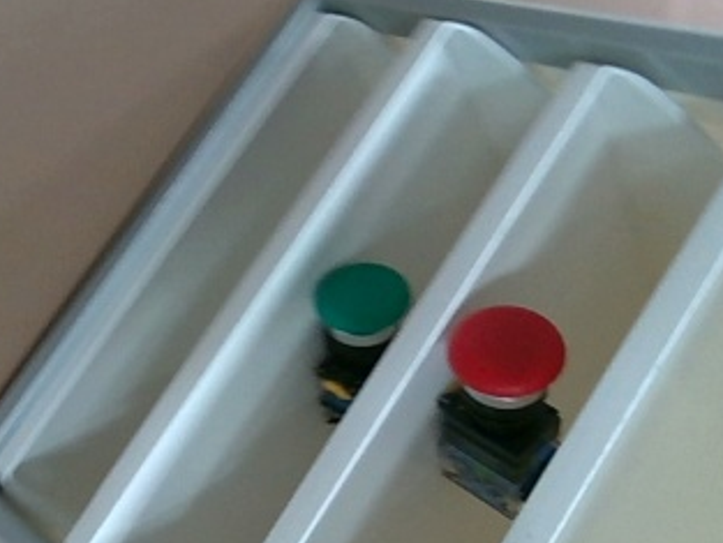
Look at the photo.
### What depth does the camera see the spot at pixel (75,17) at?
Looks like 335 mm.

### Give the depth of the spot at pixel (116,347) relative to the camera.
Depth: 381 mm.

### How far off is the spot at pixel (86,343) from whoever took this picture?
The spot at pixel (86,343) sits about 371 mm away.

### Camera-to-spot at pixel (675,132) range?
It's 339 mm away.

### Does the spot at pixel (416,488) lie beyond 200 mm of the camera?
yep

